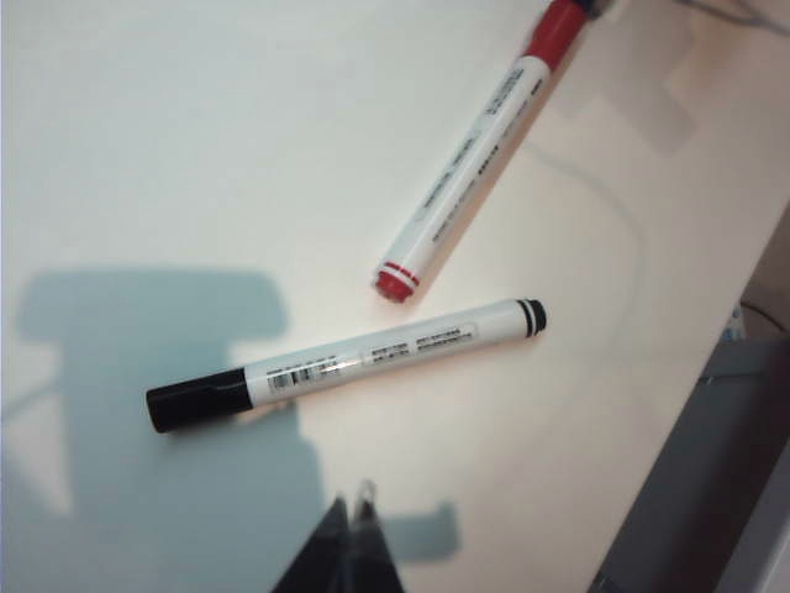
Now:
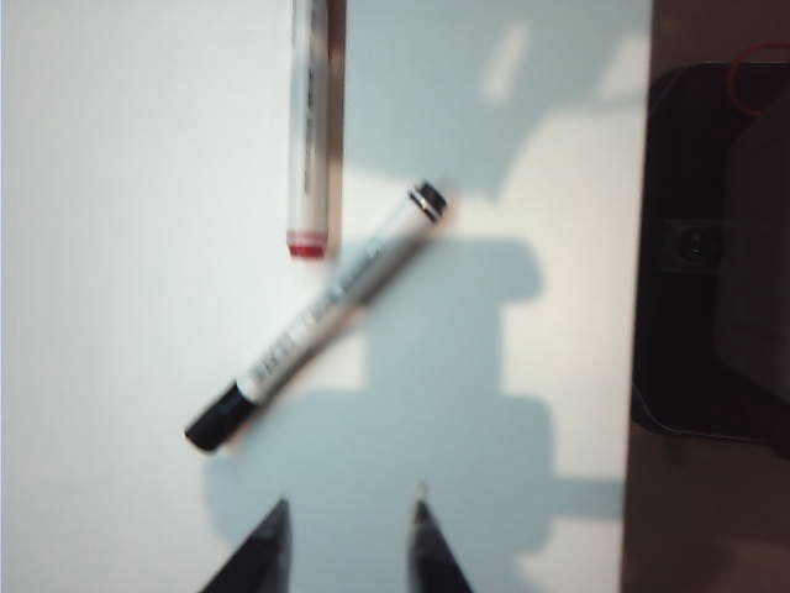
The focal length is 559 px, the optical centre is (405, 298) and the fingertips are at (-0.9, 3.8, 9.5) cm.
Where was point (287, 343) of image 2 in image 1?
[329, 364]
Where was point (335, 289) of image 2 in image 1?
[410, 342]
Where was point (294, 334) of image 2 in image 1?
[343, 360]
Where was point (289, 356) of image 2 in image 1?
[325, 377]
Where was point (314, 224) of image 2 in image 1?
[421, 270]
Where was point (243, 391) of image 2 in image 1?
[250, 384]
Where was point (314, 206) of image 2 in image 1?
[431, 255]
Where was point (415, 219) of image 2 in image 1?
[516, 323]
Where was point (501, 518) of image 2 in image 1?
out of view
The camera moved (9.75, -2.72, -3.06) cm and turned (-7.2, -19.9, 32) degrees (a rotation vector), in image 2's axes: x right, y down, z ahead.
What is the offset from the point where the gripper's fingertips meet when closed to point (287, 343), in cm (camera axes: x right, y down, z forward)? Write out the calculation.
Same point in image 1: (329, 364)
Lens distortion: small
Corrected for the turn = (329, 364) rotated by (7.2, 19.9, -32) degrees = (543, 274)
Disparity in x = 543 − 287 = 256 px
Pixels from centre = 543 − 405 = 138 px
Depth = (focal length × move right − pixels from centre × move ahead) ÷ disparity = (559 × 9.75 − 138 × (-3.06)) ÷ 256 = (5450.25 − (-422.28)) ÷ 256 = 5872.53 ÷ 256 = 22.9 cm
Right of the camera = (x − centre x) × depth ÷ focal length = (287 − 405) × 22.9 ÷ 559 = -4.8 cm
Down from the camera = (y − centre y) × depth ÷ focal length = (343 − 298) × 22.9 ÷ 559 = 1.8 cm
From the fingertips = (right, down, depth) − fingertips = (-4.8, 1.8, 22.9) − (-0.9, 3.8, 9.5) = (-3.9, -2.0, 13.4) cm
Between the fingers? no
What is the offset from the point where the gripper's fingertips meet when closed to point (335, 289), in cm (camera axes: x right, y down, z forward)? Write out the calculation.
Same point in image 1: (410, 342)
Lens distortion: small
Corrected for the turn = (410, 342) rotated by (7.2, 19.9, -32) degrees = (607, 209)
Disparity in x = 607 − 335 = 272 px
Pixels from centre = 607 − 405 = 202 px
Depth = (focal length × move right − pixels from centre × move ahead) ÷ disparity = (559 × 9.75 − 202 × (-3.06)) ÷ 272 = (5450.25 − (-618.12)) ÷ 272 = 6068.37 ÷ 272 = 22.3 cm
Right of the camera = (x − centre x) × depth ÷ focal length = (335 − 405) × 22.3 ÷ 559 = -2.8 cm
Down from the camera = (y − centre y) × depth ÷ focal length = (289 − 298) × 22.3 ÷ 559 = -0.4 cm
From the fingertips = (right, down, depth) − fingertips = (-2.8, -0.4, 22.3) − (-0.9, 3.8, 9.5) = (-1.9, -4.2, 12.8) cm
Between the fingers? no
